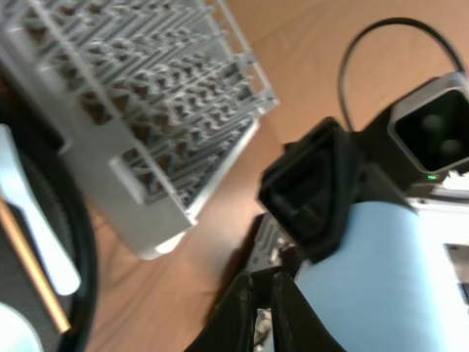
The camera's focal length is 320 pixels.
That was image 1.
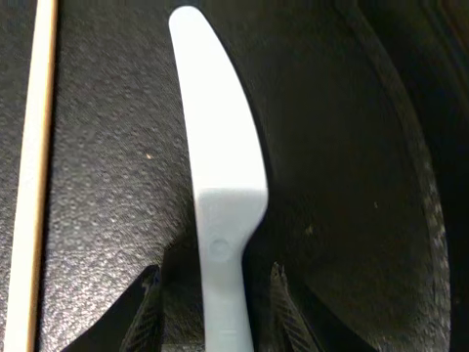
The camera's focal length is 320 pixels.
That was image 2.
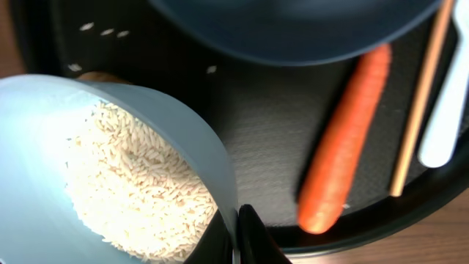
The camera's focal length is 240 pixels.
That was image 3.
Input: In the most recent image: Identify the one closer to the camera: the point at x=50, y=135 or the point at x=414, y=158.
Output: The point at x=50, y=135.
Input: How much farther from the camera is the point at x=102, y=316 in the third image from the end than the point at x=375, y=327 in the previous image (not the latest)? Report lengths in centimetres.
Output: 24.9 cm.
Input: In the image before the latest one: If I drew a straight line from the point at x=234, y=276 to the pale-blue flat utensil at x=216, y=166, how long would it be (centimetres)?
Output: 3.4 cm.
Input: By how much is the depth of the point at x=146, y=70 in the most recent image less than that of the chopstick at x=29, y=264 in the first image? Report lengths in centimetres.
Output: 12.2 cm.
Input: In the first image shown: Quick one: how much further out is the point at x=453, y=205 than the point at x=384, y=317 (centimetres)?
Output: 22.0 cm.
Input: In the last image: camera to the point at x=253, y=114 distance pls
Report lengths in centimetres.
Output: 18.1 cm.
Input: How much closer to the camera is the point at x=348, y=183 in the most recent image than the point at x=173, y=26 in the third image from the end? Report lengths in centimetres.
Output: 46.9 cm.
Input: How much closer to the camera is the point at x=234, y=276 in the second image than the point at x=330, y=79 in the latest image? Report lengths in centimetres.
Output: 7.6 cm.
